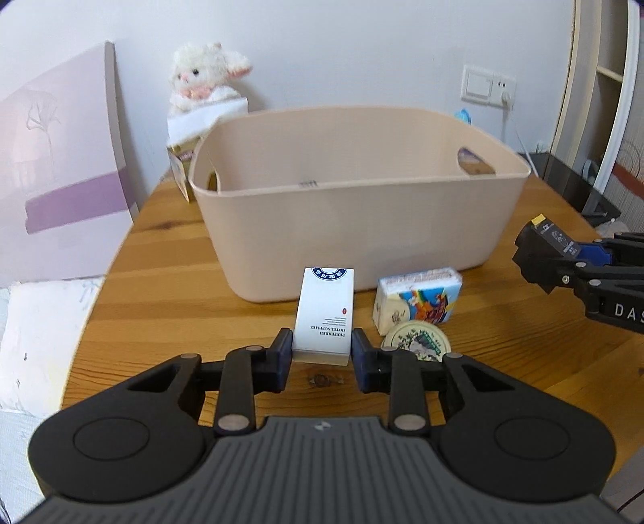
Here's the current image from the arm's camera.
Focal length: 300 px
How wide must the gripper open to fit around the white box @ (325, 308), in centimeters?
about 2.8 centimeters

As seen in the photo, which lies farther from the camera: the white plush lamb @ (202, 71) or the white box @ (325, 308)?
the white plush lamb

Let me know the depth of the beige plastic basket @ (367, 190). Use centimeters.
about 18.0 centimeters

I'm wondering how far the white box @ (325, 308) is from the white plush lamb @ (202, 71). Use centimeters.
about 48.0 centimeters

